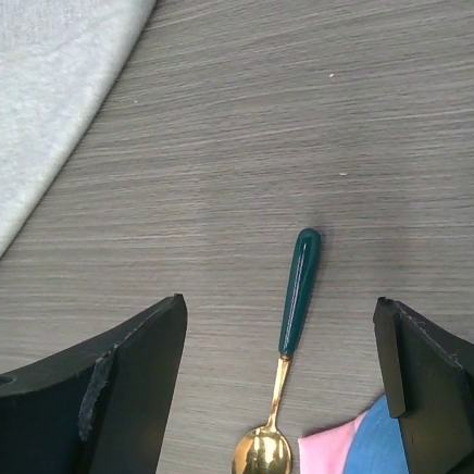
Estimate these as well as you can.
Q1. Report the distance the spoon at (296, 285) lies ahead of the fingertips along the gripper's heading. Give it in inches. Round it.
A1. approximately 3 inches

